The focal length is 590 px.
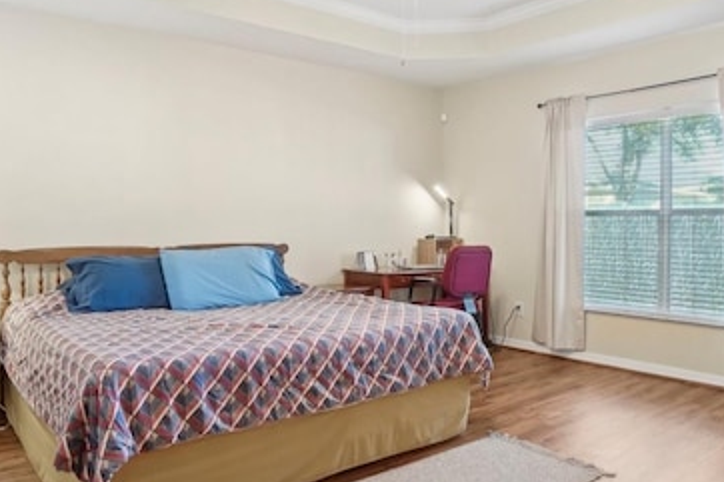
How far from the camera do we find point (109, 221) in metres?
4.10

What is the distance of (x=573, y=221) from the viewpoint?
489 centimetres

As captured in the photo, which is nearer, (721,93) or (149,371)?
(149,371)

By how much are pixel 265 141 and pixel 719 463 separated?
3727 mm

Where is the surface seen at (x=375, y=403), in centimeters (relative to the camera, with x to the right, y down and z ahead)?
(7, 78, 283)

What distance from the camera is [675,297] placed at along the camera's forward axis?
14.4 feet

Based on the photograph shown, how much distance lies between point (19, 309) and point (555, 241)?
395cm

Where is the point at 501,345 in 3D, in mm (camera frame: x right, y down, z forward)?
(1327, 989, 5556)

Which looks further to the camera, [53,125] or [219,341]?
[53,125]

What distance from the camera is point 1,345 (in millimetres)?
3609

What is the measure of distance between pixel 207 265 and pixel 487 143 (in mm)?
3053

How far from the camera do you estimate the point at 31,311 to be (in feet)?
10.9

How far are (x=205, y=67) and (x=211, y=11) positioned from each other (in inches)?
26.7

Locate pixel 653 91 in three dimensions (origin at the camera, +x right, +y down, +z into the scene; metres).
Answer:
(2.22, -1.14, 4.40)

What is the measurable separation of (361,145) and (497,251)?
1633mm

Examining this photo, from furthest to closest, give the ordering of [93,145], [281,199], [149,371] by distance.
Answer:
1. [281,199]
2. [93,145]
3. [149,371]

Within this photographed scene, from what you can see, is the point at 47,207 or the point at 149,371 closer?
the point at 149,371

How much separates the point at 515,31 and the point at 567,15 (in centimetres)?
46

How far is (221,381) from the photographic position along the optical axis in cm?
231

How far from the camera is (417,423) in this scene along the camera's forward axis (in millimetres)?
2999

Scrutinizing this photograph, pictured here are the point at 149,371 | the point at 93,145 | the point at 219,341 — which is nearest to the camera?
the point at 149,371

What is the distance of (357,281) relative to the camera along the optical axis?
5.18 metres

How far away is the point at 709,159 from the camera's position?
4176 mm
